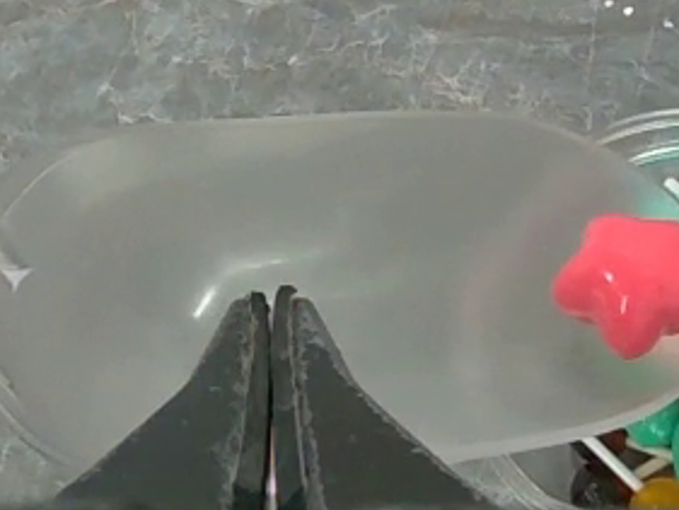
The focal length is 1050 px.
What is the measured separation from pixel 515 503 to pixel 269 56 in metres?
0.197

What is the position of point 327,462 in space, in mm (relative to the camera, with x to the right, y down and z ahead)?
(-1, 17, 88)

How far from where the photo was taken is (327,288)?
0.162 meters

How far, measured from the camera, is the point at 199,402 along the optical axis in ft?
0.336

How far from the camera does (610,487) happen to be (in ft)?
0.758

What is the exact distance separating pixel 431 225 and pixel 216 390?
0.066 m

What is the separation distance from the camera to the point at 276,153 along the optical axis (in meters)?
0.164

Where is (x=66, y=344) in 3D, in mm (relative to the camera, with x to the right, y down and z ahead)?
(-41, 13, 156)

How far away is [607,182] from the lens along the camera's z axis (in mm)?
163

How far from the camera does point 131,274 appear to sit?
0.161 m

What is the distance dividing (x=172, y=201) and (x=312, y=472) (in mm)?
85

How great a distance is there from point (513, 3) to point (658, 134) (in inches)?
4.93

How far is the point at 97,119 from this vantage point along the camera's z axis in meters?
0.420

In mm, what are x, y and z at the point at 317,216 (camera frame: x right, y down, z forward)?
(-4, -6, 164)

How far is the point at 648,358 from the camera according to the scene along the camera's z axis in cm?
15.9

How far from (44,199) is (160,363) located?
1.22 inches

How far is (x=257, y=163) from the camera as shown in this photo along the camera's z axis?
0.164 metres
